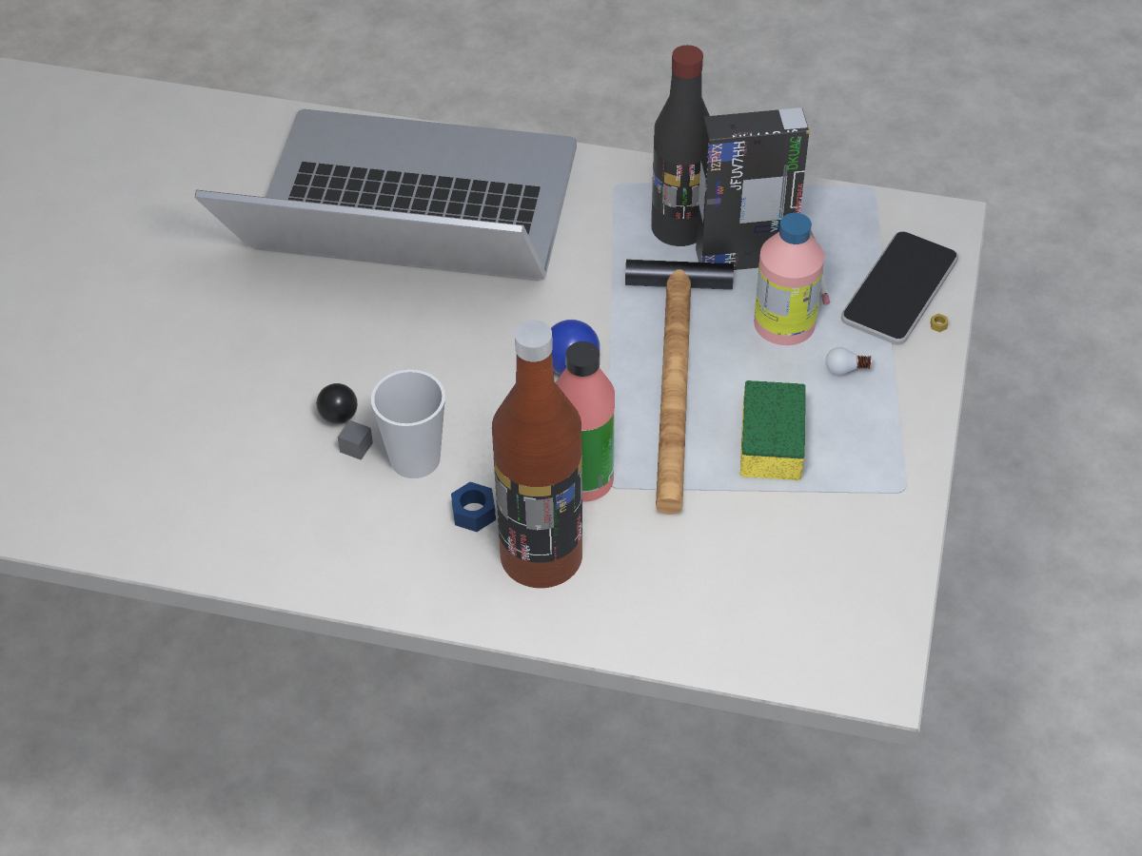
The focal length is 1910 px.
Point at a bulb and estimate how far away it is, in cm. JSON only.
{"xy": [845, 360], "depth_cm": 187.4}
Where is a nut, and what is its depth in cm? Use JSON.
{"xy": [473, 496], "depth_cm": 179.1}
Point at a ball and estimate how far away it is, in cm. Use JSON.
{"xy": [336, 403], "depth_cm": 183.2}
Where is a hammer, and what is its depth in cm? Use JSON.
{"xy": [675, 359], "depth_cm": 187.4}
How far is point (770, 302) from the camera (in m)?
1.881
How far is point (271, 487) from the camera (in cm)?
181.2
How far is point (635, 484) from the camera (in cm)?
180.8
